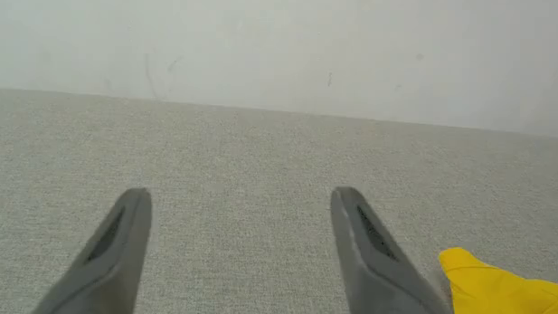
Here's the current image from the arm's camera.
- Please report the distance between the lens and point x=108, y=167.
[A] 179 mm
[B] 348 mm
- B
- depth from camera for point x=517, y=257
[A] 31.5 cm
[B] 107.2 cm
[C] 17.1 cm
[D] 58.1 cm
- A
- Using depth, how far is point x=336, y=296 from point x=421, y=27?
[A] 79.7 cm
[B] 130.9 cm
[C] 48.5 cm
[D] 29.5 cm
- C
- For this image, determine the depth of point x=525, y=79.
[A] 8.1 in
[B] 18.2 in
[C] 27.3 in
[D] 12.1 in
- C
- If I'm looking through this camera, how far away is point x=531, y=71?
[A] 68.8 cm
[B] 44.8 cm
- A
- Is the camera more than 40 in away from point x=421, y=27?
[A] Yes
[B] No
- B
